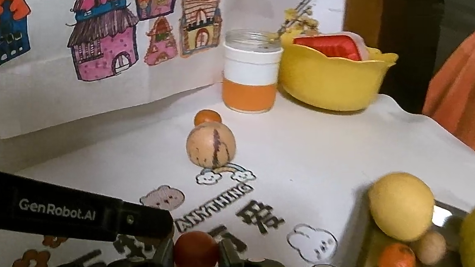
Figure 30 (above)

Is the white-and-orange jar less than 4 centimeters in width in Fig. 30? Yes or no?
no
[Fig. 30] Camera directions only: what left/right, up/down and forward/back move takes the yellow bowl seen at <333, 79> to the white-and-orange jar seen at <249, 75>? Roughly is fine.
left 12 centimeters, up 0 centimeters, forward 1 centimeter
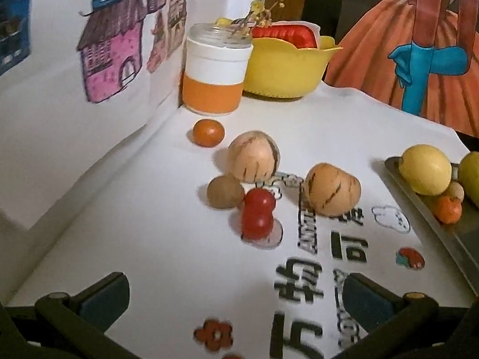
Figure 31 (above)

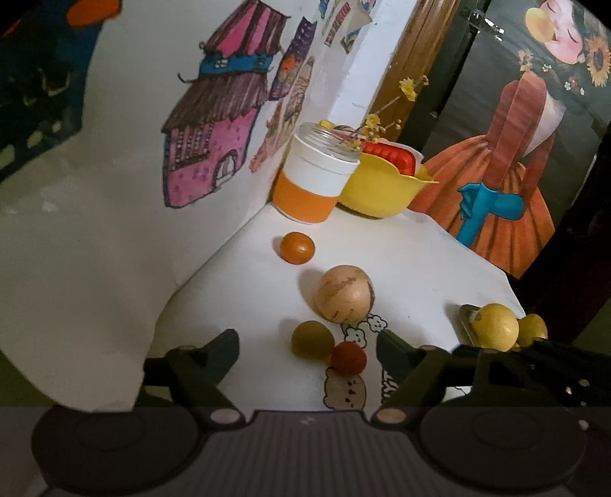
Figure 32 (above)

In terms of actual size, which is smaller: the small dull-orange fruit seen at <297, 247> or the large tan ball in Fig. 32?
the small dull-orange fruit
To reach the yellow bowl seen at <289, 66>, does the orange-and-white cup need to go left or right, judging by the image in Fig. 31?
right
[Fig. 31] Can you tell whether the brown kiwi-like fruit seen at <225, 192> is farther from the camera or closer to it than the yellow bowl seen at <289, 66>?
closer
